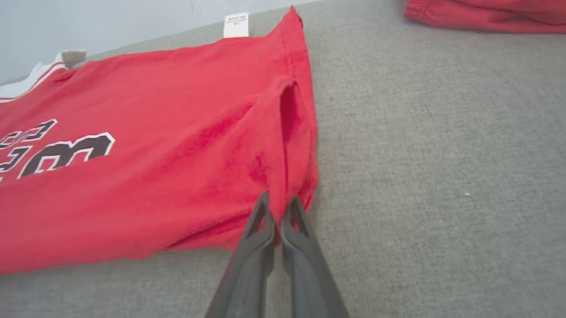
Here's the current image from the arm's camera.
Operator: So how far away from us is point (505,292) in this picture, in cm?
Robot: Roughly 10 cm from the viewpoint.
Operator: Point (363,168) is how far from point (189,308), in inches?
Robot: About 5 in.
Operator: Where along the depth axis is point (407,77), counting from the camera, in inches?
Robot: Roughly 8 in from the viewpoint.
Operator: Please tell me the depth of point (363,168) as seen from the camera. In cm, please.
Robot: 15 cm from the camera.
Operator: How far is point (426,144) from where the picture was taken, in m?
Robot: The depth is 0.15 m.
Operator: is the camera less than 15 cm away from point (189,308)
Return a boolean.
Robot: true
